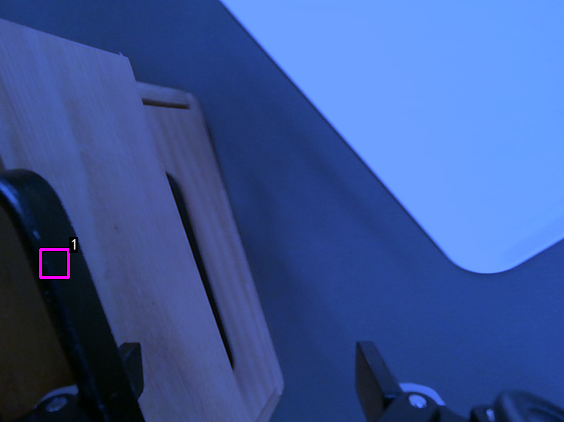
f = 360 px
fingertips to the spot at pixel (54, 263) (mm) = 86
